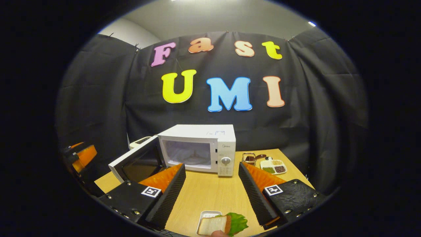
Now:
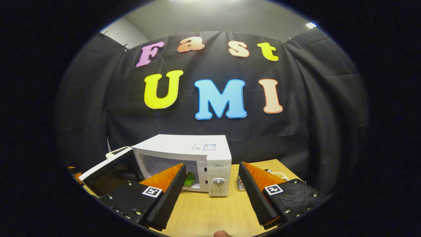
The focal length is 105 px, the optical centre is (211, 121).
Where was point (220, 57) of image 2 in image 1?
[228, 56]
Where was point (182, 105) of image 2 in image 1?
[196, 99]
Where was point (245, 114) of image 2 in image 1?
[250, 107]
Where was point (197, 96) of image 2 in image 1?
[209, 92]
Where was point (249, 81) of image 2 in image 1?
[254, 78]
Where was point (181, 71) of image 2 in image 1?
[195, 71]
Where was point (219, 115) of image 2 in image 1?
[228, 108]
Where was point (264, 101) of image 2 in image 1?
[267, 96]
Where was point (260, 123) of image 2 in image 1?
[264, 116]
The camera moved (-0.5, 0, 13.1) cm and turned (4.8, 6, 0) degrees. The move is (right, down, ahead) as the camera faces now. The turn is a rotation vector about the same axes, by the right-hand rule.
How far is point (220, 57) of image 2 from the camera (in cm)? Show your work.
Match in image 1: (228, 56)
Lens distortion: too large to triangulate
Depth by eye ≈ 68.3 cm
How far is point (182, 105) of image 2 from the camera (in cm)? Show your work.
Match in image 1: (196, 99)
Lens distortion: small
Without the rotation = (196, 99) rotated by (-4.8, -6, 0) degrees = (185, 108)
Parallax in x = 185 - 182 = 3 px, too small to triangulate
Depth by eye ≈ 68.3 cm
